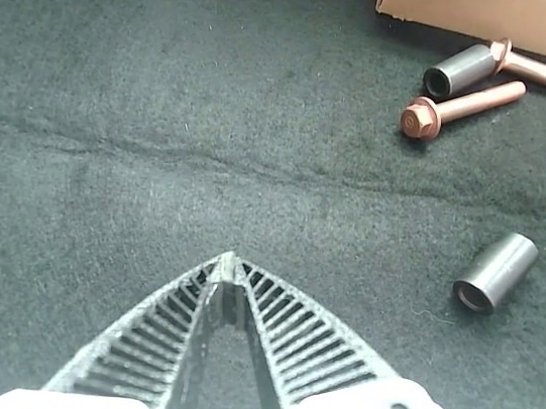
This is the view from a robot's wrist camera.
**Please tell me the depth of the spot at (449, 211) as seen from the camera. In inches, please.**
7.9 inches

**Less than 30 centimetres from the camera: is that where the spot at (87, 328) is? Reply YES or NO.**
YES

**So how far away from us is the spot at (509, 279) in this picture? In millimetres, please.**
175 millimetres

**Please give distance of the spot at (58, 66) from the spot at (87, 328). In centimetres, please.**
12.4 centimetres

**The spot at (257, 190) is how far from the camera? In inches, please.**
7.7 inches

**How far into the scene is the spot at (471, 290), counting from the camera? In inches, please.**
6.9 inches

